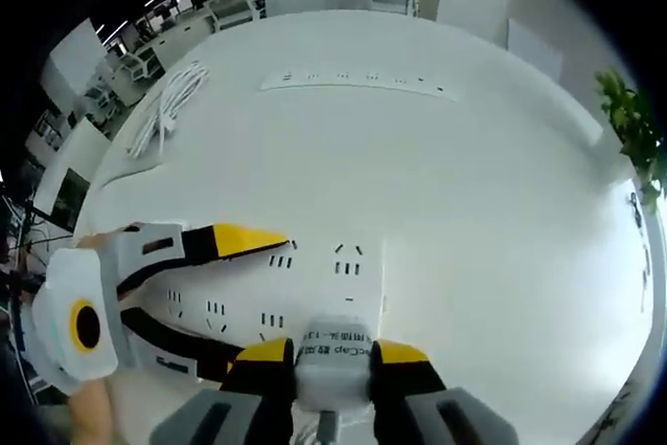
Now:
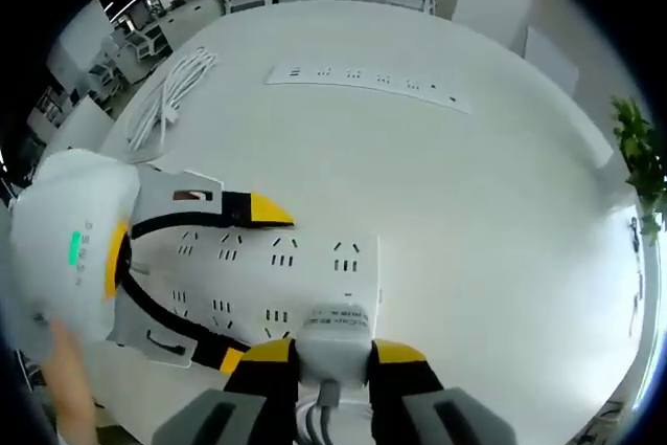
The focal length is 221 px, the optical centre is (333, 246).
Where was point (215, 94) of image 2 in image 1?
[211, 104]
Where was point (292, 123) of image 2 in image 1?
[286, 122]
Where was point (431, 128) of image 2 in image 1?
[422, 117]
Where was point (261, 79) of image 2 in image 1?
[255, 86]
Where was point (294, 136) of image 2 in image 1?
[289, 134]
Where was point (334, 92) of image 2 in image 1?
[325, 92]
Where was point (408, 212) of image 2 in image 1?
[407, 195]
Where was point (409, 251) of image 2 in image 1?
[412, 234]
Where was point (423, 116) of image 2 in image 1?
[414, 107]
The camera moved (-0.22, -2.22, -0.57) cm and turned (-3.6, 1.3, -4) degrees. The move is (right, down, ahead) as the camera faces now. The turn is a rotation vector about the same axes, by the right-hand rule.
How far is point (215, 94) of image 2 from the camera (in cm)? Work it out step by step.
Same point in image 1: (211, 104)
Lens distortion: too large to triangulate
Depth by eye ≈ 24.5 cm
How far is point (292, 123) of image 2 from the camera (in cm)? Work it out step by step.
Same point in image 1: (286, 122)
Lens distortion: too large to triangulate
Depth by eye ≈ 22.4 cm
